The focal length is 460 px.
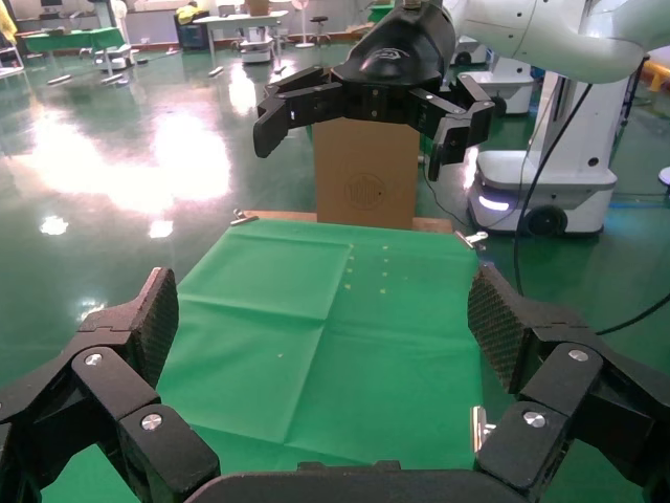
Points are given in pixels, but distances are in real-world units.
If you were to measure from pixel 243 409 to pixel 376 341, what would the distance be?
26.7cm

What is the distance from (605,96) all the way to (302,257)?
76.72 inches

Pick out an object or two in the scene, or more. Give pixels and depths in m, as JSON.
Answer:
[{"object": "upright brown box", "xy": [366, 174], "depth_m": 1.983}]

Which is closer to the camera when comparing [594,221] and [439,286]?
[439,286]

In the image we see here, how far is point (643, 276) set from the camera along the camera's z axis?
2.241 metres

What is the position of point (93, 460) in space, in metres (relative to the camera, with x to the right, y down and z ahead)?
(-0.340, 0.295, 0.606)

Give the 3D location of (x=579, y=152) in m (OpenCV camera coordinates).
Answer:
(1.220, -0.497, 2.405)

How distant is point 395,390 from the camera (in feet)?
2.397

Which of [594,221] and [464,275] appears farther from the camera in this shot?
[594,221]

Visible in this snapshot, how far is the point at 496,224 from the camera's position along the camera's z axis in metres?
2.592

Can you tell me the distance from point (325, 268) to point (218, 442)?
1.526ft

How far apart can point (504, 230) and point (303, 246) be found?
5.981ft

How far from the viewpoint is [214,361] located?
768 millimetres

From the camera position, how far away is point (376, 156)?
1.938 metres

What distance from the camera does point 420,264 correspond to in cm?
103.6

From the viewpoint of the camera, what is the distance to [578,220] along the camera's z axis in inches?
99.73

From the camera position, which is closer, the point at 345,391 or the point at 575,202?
the point at 345,391

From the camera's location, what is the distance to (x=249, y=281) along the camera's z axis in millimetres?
962
